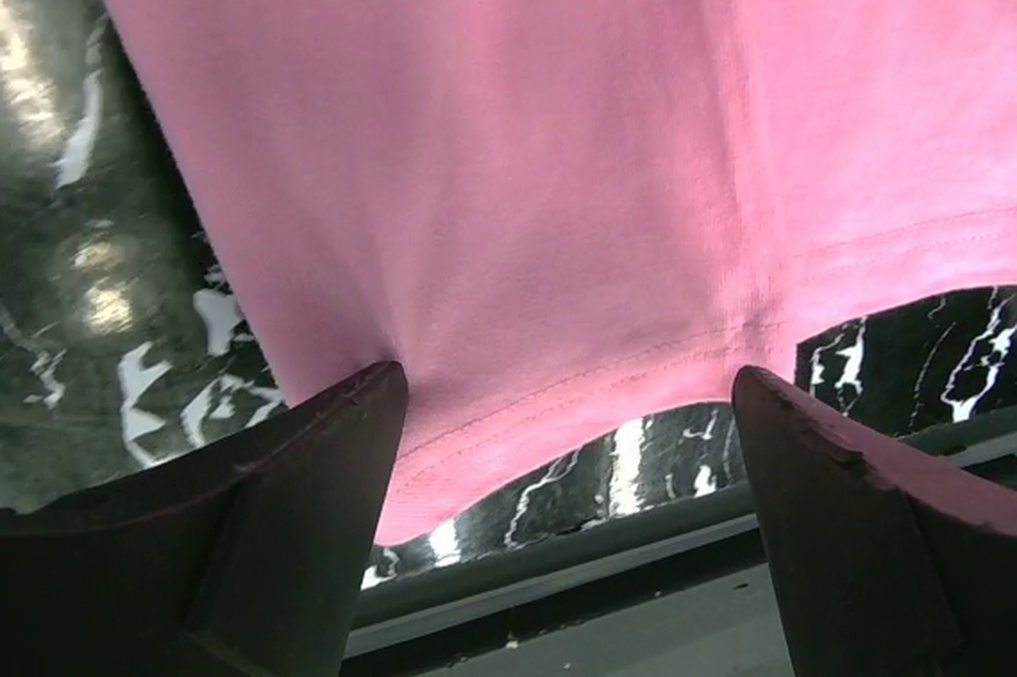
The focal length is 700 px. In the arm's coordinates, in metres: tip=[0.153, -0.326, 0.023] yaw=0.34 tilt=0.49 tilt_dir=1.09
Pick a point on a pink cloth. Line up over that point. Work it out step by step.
Pink cloth: at (562, 138)
Spot straight below the gripper: (546, 362)
Gap right in the picture ≈ 0.004 m
Gap up in the picture ≈ 0.051 m
Picture right, in the arm's axes = (cos(yaw), sin(yaw)) = (cos(0.34), sin(0.34)) = (0.943, 0.333)
Picture up, in the arm's axes = (-sin(yaw), cos(yaw)) = (-0.333, 0.943)
Move = gap right × picture right + gap up × picture up = 0.004 × (0.943, 0.333) + 0.051 × (-0.333, 0.943) = (-0.013, 0.049) m
New position = tip + move = (0.153, -0.326) + (-0.013, 0.049) = (0.140, -0.277) m
Distance to move = √((-0.013)² + 0.049²) = 0.051 m
Already lined up (within 0.02 m)? 0.051 ≥ 0.02, so no
